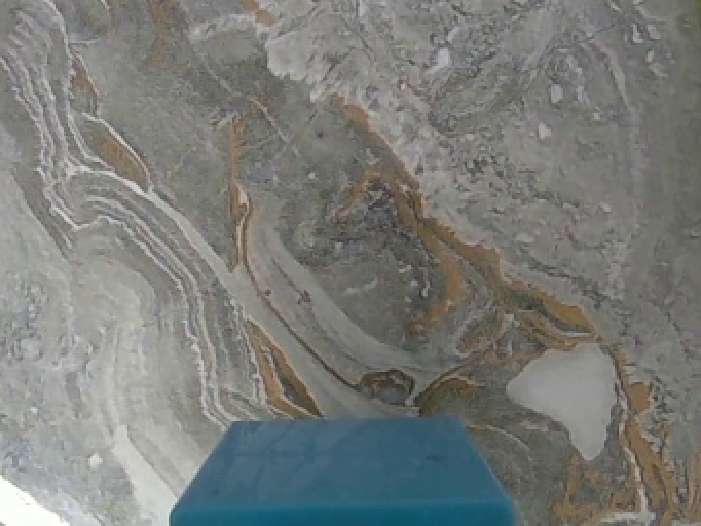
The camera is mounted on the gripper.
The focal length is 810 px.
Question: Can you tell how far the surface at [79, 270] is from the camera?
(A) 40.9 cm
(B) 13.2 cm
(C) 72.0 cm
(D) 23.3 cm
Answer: B

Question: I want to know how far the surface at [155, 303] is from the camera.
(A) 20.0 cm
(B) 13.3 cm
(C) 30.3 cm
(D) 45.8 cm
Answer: B

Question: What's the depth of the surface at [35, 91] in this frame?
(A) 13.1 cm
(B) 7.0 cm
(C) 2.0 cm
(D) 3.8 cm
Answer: A

